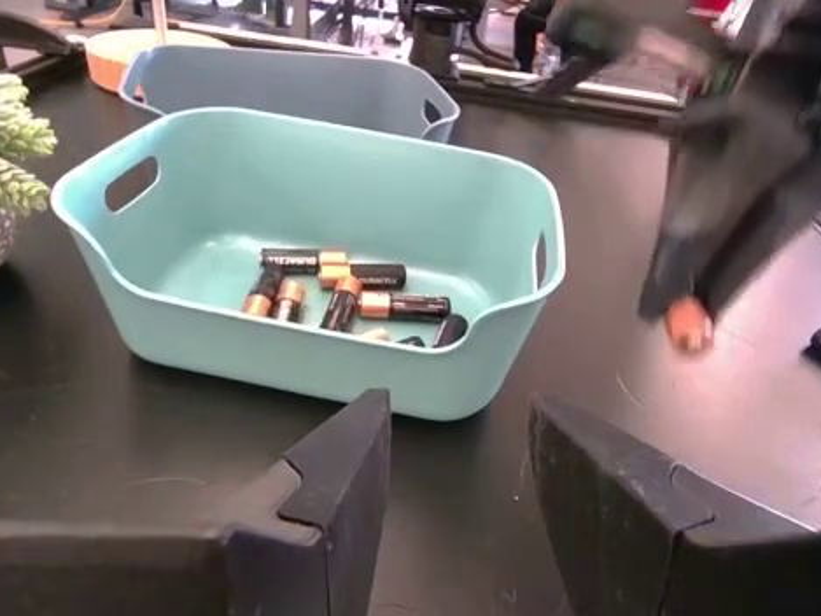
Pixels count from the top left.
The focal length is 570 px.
To pick up the teal tray @ x=272, y=181, how wide is it across?
A) 17.6 inches B) 8.6 inches C) 4.2 inches D) 36.1 inches
=> B
What's the depth to the teal tray @ x=272, y=181?
A) 7.9 inches B) 25.5 inches C) 4.4 inches D) 14.2 inches
=> D
